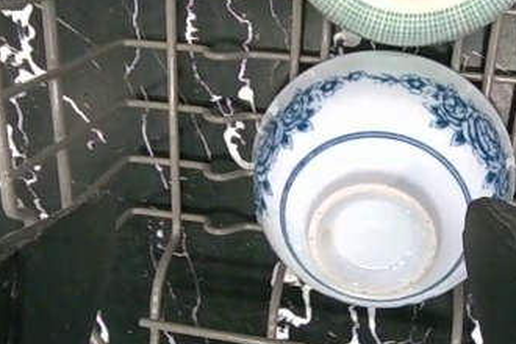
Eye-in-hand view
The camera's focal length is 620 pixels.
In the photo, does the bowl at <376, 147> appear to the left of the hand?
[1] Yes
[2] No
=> 2
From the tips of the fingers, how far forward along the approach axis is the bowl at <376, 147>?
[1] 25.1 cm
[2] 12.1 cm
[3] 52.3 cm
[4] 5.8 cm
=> 4
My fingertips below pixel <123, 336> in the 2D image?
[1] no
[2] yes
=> 1
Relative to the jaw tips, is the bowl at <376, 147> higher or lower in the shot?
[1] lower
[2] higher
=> 2
